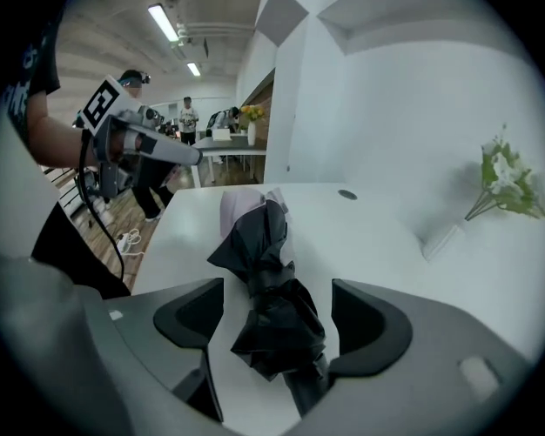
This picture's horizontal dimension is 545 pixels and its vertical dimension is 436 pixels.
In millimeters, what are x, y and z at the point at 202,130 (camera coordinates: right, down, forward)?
(-2508, -3118, 3852)

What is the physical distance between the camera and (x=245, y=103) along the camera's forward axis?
88.72 inches

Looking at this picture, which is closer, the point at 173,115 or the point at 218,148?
the point at 218,148

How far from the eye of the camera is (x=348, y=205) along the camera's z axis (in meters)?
0.34

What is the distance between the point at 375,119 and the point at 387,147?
0.11 m

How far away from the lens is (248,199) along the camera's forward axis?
16.1 cm

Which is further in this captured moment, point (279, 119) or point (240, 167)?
point (240, 167)

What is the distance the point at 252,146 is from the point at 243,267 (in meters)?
1.18

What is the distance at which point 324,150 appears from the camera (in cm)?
56.4

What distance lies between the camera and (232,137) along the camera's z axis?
1.58m

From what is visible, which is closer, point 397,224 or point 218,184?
point 397,224

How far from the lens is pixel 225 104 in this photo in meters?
3.52

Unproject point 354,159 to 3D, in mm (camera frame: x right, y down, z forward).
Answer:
(316, -225, 431)

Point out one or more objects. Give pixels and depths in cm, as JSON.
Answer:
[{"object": "crumpled black fabric", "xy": [270, 296], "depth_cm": 10.8}]

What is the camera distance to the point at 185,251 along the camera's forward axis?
17.5 centimetres

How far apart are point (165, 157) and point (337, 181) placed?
594mm

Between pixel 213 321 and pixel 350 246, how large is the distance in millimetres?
233

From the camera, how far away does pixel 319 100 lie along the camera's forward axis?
417mm
